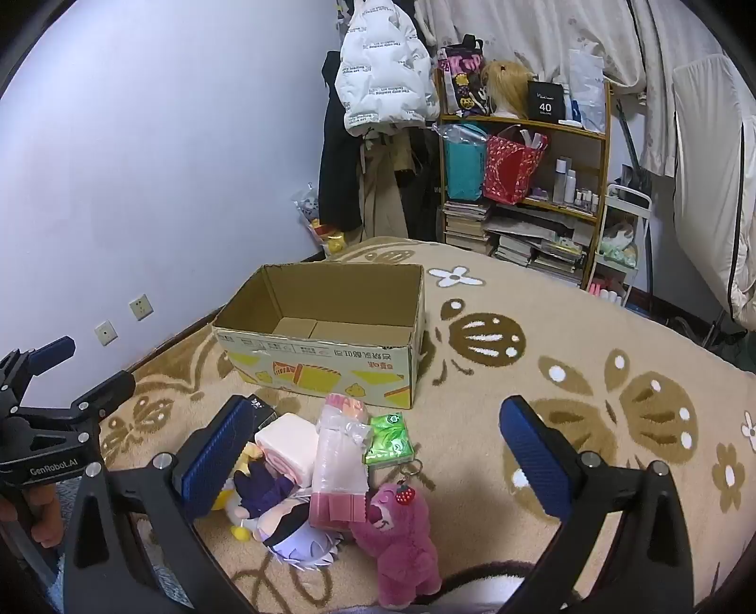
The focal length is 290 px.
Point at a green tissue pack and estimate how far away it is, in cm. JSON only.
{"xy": [390, 439], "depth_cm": 27.6}
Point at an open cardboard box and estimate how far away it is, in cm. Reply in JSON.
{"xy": [321, 363], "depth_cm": 30.6}
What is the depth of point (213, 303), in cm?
120.6
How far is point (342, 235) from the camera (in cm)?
134.0
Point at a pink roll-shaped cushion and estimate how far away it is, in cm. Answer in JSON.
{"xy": [290, 446], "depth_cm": 25.4}
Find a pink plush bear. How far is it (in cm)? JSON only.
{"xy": [402, 538], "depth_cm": 18.2}
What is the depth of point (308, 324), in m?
0.466
